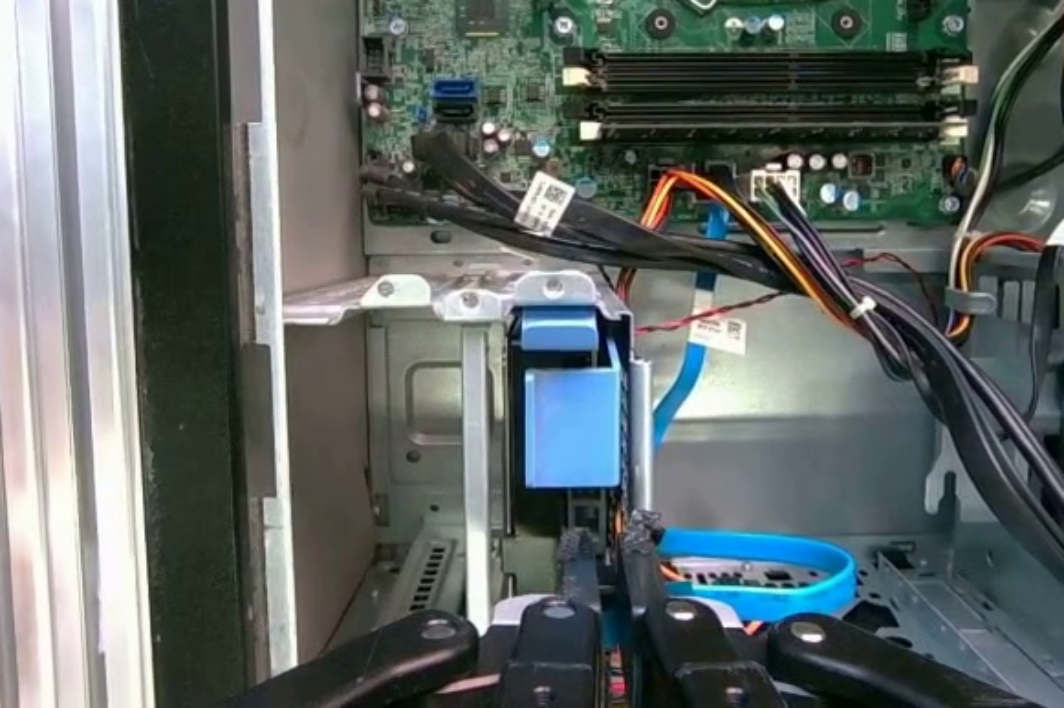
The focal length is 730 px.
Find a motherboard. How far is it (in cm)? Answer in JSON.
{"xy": [616, 8], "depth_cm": 28.8}
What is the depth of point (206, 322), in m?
0.139
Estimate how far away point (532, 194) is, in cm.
22.4
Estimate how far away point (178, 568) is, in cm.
14.2
